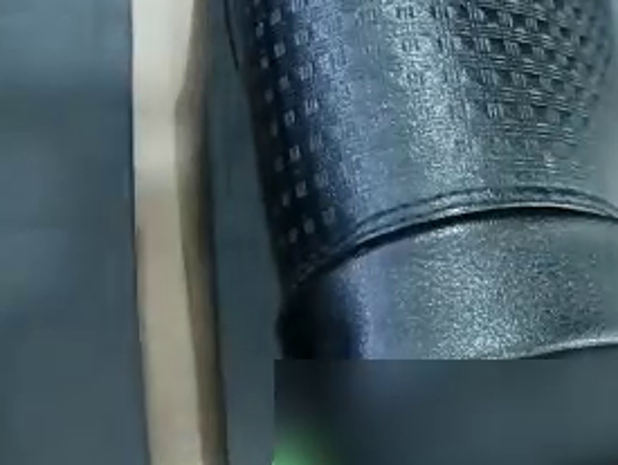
Q: Please report the distance between the lens and the point at <526, 425>. Give it in meters. Just the number.
A: 0.096
Q: Which is further into the scene, the point at <511, 162> or the point at <135, 322>?
A: point at <135, 322>
Q: Along the viewing direction, how far away is the point at <515, 358> (meters)? Just the number.
A: 0.101
